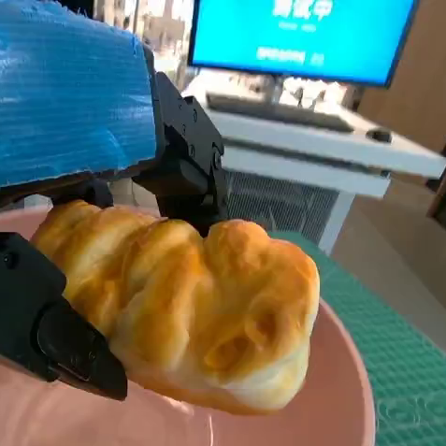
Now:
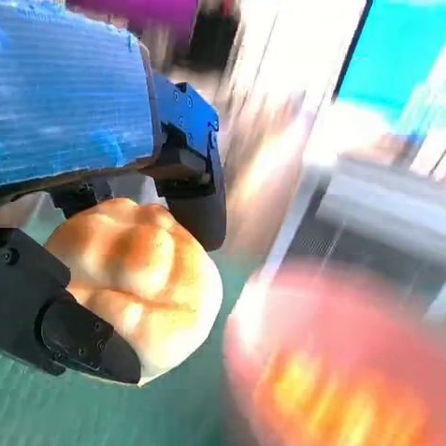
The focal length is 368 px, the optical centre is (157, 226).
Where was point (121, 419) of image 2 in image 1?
out of view
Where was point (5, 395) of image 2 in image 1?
out of view
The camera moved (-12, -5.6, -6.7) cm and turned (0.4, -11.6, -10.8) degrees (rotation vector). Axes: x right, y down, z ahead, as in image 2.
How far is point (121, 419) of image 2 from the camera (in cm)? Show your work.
In image 1: out of view, so can't triangulate
Depth by eye ≈ 25.3 cm
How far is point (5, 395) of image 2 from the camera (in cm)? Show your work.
In image 1: out of view, so can't triangulate
Depth by eye ≈ 24.7 cm
